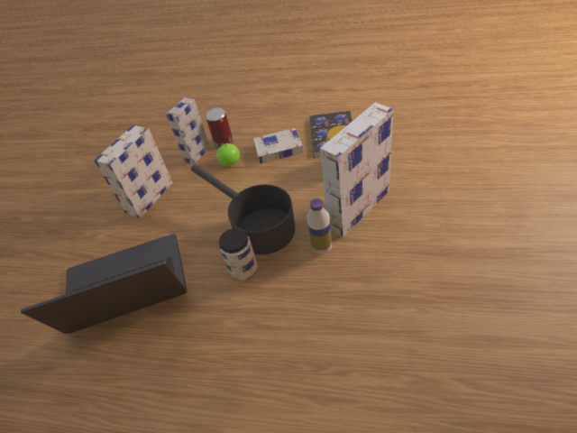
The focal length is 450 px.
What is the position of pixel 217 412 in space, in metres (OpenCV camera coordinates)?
(-0.145, 0.401, 0.914)

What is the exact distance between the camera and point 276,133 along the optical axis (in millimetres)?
1463

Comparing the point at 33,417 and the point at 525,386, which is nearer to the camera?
the point at 525,386

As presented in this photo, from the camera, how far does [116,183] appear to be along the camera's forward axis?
123.0cm

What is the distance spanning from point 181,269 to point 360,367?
0.515m

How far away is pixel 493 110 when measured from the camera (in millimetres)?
1445

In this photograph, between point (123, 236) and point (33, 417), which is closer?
point (33, 417)

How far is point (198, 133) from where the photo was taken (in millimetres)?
1434

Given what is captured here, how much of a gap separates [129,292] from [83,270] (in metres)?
0.276

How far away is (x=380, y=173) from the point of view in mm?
1167

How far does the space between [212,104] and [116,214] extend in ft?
1.915

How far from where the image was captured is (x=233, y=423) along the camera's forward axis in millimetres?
896

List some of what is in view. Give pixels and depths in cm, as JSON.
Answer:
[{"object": "box", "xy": [357, 167], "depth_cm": 106.0}, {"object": "laptop", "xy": [114, 290], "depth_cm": 97.5}, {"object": "pot", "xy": [258, 213], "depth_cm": 127.0}]

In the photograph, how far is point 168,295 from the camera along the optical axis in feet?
3.589

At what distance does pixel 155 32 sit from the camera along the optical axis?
2.182 m

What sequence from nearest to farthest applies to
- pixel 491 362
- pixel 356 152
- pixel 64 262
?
pixel 491 362, pixel 356 152, pixel 64 262

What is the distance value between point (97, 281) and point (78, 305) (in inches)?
7.82

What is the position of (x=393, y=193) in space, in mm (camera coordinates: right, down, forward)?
(296, -65, 1258)
